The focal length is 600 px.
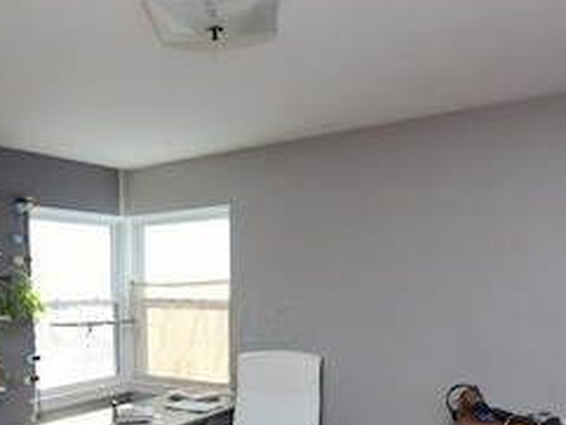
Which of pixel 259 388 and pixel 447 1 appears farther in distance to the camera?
pixel 259 388

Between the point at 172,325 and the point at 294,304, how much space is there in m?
1.06

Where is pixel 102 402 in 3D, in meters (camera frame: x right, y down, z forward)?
(-1.34, 1.41, 4.10)

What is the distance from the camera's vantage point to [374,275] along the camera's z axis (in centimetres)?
360

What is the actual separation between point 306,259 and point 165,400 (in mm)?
1284

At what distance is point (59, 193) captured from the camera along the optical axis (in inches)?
156

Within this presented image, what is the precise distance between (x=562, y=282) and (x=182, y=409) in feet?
6.83

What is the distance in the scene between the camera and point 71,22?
2033 mm

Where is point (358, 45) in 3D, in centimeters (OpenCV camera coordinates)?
(24, -59, 247)

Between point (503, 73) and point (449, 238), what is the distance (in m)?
0.87

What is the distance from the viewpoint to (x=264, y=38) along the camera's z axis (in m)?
2.33

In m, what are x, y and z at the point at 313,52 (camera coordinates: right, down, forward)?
(0.08, -0.58, 2.50)

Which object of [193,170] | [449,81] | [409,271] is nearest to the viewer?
[449,81]

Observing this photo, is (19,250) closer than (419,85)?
No

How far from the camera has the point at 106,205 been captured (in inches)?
172

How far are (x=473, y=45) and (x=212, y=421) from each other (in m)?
2.39

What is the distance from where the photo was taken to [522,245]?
3286mm

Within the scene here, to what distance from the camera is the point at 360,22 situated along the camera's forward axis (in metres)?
2.27

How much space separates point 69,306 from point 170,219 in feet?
3.25

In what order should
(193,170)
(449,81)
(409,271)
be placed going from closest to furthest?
(449,81) → (409,271) → (193,170)

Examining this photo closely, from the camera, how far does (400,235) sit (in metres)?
3.55

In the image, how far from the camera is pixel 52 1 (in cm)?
188

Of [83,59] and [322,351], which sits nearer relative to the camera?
[83,59]
